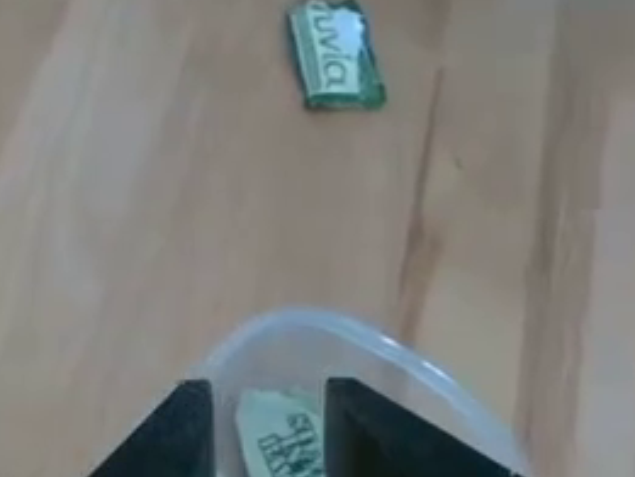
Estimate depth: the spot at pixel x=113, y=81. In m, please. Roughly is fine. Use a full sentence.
Relative to the camera, the spot at pixel x=113, y=81 sits at a depth of 0.27 m.
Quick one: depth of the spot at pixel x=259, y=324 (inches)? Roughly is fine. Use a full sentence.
Relative to the camera, the spot at pixel x=259, y=324 sits at a depth of 10 in.
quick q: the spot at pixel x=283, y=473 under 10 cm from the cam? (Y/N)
N.
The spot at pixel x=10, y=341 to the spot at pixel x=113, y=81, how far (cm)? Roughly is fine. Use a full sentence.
The distance of the spot at pixel x=10, y=341 from the spot at pixel x=113, y=81 is about 10 cm.
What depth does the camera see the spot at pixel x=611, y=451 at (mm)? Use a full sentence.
Looking through the camera, the spot at pixel x=611, y=451 is about 281 mm away.
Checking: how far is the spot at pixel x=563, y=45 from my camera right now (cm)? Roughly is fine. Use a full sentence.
From the viewpoint of this photo, the spot at pixel x=563, y=45 is 35 cm away.
